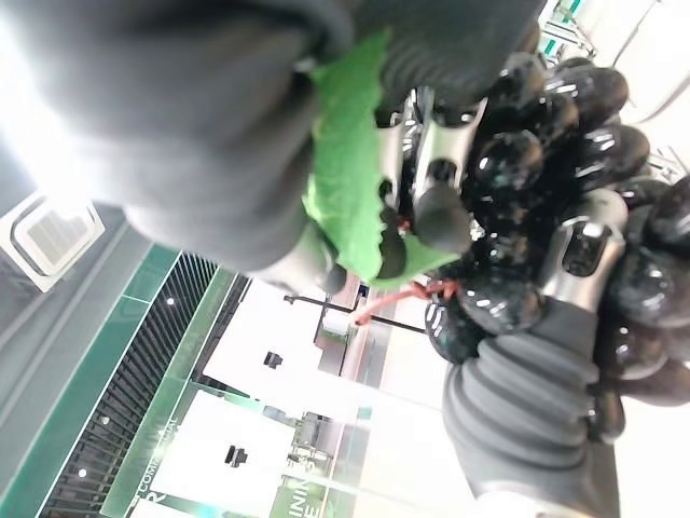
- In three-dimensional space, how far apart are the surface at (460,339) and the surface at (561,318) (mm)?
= 36
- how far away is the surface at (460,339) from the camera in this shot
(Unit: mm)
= 143
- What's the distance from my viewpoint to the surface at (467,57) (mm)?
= 76
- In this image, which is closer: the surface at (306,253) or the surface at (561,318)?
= surface at (306,253)
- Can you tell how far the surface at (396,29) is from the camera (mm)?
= 69
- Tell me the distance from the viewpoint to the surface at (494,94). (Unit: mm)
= 116
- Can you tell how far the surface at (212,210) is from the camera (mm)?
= 61
